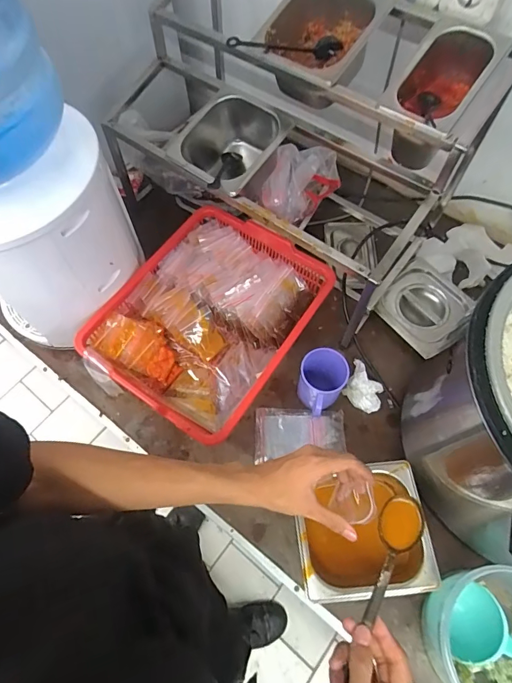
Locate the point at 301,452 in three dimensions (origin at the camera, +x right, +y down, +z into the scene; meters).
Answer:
(0.055, 0.134, 0.501)

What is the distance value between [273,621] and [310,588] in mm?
894

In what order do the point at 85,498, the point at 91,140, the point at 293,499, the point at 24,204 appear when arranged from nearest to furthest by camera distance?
1. the point at 85,498
2. the point at 293,499
3. the point at 24,204
4. the point at 91,140

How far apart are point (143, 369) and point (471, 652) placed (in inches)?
24.55

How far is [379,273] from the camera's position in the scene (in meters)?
0.590

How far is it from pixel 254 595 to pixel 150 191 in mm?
1220

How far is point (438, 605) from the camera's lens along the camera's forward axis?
0.557 metres

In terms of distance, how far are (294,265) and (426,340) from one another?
0.938 ft

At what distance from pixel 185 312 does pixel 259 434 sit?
0.260 metres

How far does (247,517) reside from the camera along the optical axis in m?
0.654

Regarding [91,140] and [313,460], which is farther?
[91,140]

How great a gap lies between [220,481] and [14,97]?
48.2 centimetres

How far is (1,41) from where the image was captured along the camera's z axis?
409mm

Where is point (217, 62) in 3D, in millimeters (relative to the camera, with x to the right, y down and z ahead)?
(-94, -675, 971)

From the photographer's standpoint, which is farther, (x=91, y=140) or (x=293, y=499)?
(x=91, y=140)

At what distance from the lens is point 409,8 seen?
628mm

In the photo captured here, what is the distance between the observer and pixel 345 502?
0.533 metres

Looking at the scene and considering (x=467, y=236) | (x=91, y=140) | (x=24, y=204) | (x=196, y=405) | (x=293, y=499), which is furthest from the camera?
(x=467, y=236)

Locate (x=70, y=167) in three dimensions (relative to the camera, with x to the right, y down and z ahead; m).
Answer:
(-0.257, -0.241, 0.555)

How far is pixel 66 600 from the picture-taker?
0.305 m

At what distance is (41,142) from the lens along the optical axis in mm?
483

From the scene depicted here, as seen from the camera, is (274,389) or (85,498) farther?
(274,389)

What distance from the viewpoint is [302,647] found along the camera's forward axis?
122.3 centimetres
